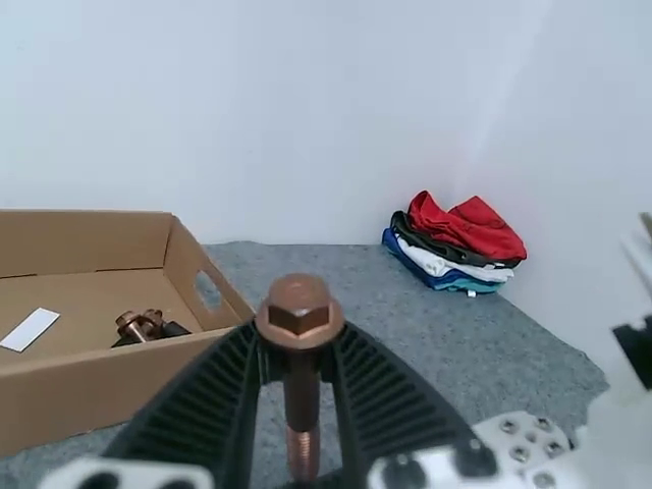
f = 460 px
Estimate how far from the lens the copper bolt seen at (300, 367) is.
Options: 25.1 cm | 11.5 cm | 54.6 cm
11.5 cm
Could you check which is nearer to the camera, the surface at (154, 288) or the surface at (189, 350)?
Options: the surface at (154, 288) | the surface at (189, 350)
the surface at (189, 350)
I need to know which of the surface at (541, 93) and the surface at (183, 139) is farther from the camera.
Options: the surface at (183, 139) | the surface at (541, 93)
the surface at (541, 93)
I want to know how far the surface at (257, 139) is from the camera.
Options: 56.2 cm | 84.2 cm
56.2 cm
